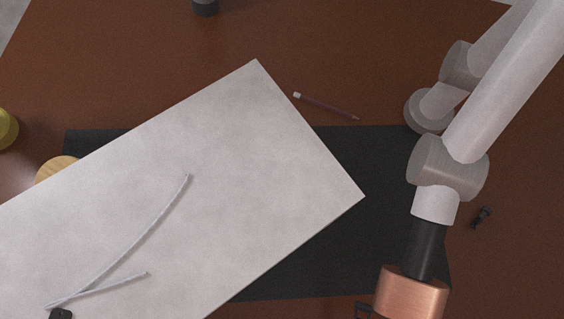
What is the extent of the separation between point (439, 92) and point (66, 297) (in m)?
0.620

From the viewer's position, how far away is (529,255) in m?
0.697

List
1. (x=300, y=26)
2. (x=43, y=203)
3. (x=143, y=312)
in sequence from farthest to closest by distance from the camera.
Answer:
(x=300, y=26)
(x=43, y=203)
(x=143, y=312)

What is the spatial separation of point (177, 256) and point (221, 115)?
0.181 m

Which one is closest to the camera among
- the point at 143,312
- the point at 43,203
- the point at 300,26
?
the point at 143,312

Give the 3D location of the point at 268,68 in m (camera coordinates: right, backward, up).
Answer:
(-0.028, -0.775, 0.185)

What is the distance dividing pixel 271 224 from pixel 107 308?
0.647ft

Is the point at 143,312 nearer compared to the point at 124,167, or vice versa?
the point at 143,312

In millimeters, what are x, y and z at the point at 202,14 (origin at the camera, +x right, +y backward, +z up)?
(-165, -794, 300)

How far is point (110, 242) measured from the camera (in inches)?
16.93

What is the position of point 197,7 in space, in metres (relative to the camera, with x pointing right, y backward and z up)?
(-0.170, -0.776, 0.308)

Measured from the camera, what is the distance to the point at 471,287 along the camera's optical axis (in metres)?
0.670

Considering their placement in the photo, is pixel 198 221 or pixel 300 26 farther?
pixel 300 26

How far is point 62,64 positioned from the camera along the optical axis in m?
0.739

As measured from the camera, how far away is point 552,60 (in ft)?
1.318

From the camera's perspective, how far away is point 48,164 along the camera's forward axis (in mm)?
562

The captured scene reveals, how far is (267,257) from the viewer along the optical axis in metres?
0.440

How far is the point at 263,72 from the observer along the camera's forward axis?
1.695 feet

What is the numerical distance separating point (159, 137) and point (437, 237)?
370 mm

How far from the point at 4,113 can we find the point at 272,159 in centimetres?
50.7

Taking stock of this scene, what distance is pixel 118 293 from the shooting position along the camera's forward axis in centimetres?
41.4

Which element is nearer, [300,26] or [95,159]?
[95,159]

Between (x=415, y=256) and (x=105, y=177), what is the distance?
39.5 cm
